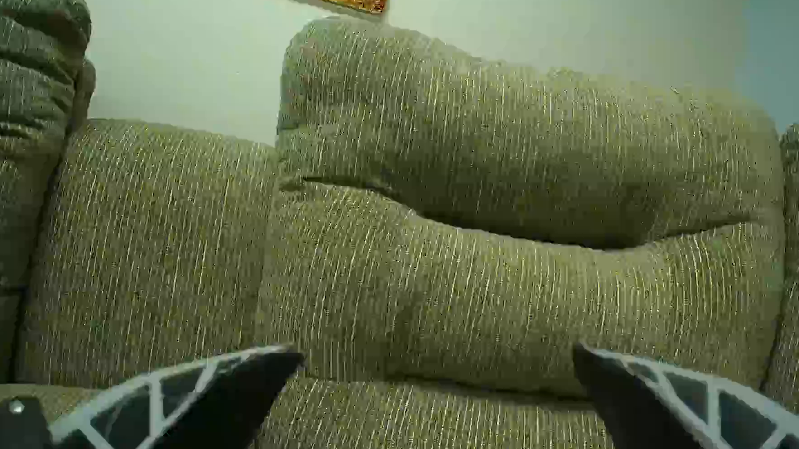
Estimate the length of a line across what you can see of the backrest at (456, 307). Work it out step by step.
Actual size ≈ 62.4 cm
Edge pixels: (262, 280), (768, 351)
Size in the image = √((768 - 262)² + (351 - 280)²) = 511 px
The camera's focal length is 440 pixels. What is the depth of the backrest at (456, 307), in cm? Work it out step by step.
Depth = focal length × actual size / size in the image = 440 × 62.4 / 511 = 53.7 cm
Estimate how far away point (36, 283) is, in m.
0.47
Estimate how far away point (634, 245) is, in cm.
57.0
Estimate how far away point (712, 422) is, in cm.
7.0
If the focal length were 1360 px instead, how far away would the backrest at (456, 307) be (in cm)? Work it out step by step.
Depth = focal length × actual size / size in the image = 1360 × 62.4 / 511 = 166.1 cm
